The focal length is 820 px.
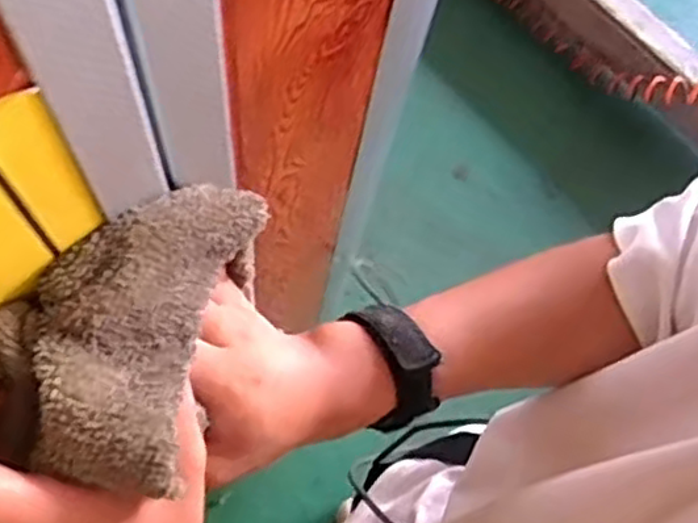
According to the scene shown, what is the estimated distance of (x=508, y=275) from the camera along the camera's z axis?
43.1 cm

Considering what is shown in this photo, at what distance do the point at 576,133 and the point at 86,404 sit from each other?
149.0 cm

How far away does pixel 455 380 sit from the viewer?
1.390ft

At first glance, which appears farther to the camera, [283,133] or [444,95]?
[444,95]

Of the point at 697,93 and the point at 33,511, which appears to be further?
the point at 697,93

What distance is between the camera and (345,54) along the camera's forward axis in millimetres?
313

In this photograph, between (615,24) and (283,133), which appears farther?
(615,24)

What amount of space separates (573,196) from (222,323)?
1389 millimetres

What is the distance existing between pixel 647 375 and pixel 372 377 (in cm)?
12.7

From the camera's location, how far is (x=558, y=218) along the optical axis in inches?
63.87

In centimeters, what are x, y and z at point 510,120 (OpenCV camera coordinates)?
(31.2, -27.3, 159.6)

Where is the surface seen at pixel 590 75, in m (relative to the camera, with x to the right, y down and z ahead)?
(0.487, -0.376, 1.677)

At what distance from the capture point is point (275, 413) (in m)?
0.349

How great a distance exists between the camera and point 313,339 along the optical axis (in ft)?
1.294

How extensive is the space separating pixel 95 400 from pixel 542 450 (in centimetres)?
27.0

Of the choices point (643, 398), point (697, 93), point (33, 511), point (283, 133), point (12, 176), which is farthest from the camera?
point (697, 93)

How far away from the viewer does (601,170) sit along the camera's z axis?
161.9cm

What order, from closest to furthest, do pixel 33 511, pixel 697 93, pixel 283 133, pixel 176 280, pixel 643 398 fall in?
pixel 33 511 < pixel 176 280 < pixel 283 133 < pixel 643 398 < pixel 697 93

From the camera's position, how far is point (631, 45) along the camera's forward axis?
63.72 inches

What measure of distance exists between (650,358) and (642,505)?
87 mm

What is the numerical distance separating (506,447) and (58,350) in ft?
0.979

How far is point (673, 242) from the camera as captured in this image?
0.408 meters

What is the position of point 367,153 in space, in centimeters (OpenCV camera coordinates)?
(3.5, -20.9, 157.1)
